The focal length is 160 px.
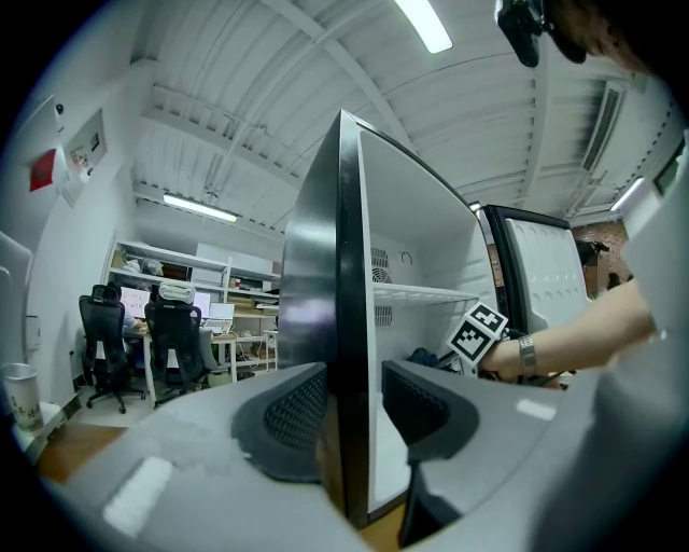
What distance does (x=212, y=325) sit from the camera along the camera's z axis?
177.6 centimetres

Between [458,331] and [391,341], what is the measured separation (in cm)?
17.5

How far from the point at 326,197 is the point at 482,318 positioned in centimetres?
28.9

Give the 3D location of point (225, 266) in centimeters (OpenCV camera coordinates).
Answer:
(-237.7, -26.6, 265.8)

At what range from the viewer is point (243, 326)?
291.8 cm

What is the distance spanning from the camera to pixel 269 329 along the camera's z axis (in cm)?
324.8

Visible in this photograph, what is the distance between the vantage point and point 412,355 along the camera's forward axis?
0.36m

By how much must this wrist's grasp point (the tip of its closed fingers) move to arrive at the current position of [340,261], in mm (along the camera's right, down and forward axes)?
(-15, -68, 9)

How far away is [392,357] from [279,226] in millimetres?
3758

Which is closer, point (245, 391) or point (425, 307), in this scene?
point (245, 391)

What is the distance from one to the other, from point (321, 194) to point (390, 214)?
24.4cm

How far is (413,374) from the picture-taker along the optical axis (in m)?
0.07

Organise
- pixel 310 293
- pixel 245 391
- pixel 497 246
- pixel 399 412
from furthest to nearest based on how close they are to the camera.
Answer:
pixel 497 246, pixel 310 293, pixel 399 412, pixel 245 391

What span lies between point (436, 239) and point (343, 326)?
17.28 inches

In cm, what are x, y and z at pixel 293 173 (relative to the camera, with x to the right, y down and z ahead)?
(-82.6, -156.2, 204.2)

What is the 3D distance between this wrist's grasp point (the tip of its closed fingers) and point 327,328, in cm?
3.2

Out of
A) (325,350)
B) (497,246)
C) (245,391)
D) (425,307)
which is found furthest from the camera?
(425,307)

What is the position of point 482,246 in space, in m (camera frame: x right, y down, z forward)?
(0.324, -0.084, 0.331)

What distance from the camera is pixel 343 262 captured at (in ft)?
0.39

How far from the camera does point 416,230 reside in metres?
0.41

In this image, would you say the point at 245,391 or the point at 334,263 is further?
the point at 334,263

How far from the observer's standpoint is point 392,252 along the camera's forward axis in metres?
0.45

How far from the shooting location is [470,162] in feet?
5.50

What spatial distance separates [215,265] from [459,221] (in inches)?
141.15

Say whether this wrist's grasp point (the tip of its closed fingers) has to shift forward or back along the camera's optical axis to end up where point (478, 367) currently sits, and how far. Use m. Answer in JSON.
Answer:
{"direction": "forward", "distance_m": 0.103}

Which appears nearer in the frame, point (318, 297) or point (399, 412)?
point (399, 412)

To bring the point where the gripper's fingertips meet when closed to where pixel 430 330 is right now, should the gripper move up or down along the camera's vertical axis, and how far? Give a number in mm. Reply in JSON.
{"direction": "down", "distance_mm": 90}
